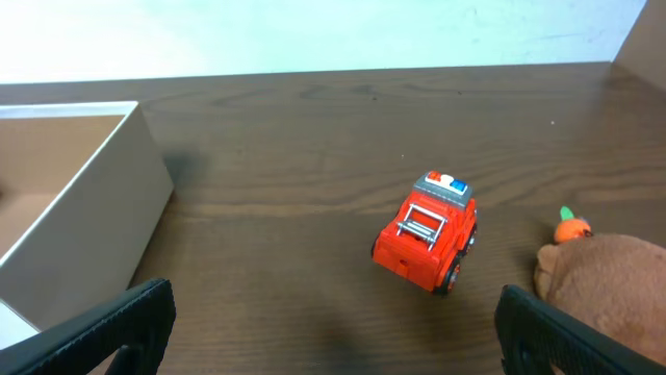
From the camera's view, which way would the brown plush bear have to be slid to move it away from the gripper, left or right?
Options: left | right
right
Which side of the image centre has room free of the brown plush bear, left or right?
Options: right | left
left
